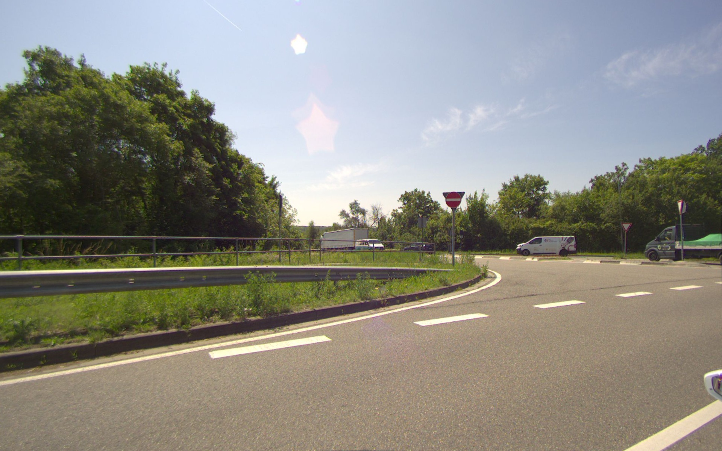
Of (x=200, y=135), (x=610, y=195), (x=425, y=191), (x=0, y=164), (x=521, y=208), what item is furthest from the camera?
(x=425, y=191)

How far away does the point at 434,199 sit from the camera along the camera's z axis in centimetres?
6018

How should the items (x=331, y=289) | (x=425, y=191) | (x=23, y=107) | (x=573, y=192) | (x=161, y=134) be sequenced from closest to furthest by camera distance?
(x=331, y=289), (x=23, y=107), (x=161, y=134), (x=573, y=192), (x=425, y=191)

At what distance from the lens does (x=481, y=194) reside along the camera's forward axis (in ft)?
148

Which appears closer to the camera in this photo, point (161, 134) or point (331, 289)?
point (331, 289)

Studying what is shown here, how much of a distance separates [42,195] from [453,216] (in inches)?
1677

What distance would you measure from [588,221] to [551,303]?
38.4 meters

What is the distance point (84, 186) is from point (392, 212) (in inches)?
1839

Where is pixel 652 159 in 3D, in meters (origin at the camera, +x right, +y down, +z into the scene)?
(35.86, -8.15, 45.94)

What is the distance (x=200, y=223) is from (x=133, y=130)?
244 inches

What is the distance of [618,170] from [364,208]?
4345 cm

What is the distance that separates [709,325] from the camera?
593 cm

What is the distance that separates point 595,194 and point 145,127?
47.9 m

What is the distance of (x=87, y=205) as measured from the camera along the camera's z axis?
16.6m

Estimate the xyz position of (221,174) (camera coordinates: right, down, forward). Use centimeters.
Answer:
(-1000, -365, 2595)

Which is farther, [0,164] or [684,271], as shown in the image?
[0,164]

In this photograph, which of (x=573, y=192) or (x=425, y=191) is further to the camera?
(x=425, y=191)

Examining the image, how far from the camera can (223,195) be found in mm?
25442

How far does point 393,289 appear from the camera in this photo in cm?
792

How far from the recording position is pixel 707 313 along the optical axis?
6.94 meters

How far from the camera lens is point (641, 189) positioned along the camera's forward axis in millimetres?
40921

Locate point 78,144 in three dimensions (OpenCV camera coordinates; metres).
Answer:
(-13.42, -3.81, 17.41)

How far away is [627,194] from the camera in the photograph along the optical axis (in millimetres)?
40892
